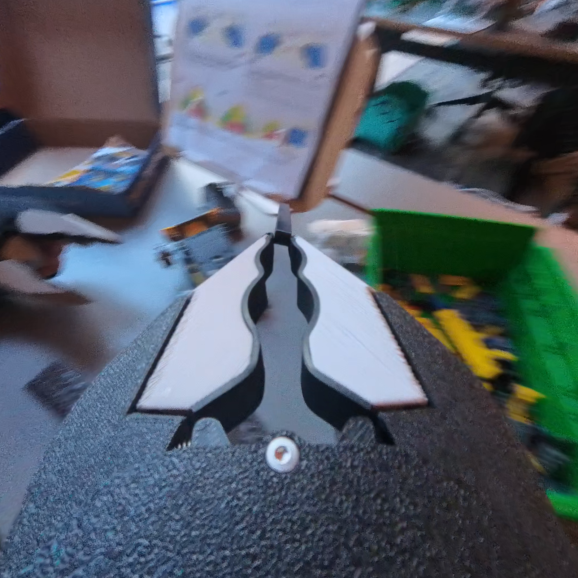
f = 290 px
Q: Find which of the thin black beam at pixel (282, 222) and the vehicle at pixel (200, 244) lies farther from the camera.
A: The vehicle.
Q: Say which is more distant from the camera: the spot at (533, 378) or the spot at (22, 122).
A: The spot at (22, 122).
Q: Is the spot at (8, 51) nearer the camera than the spot at (510, 374), or is it the reverse?
A: The spot at (510, 374).
Q: What depth would a depth sensor at the camera report for the spot at (39, 314) (cm)?
A: 39.1 centimetres.
Q: Assess if the spot at (566, 356) is at a larger distance from the camera than the spot at (29, 340).
A: No.
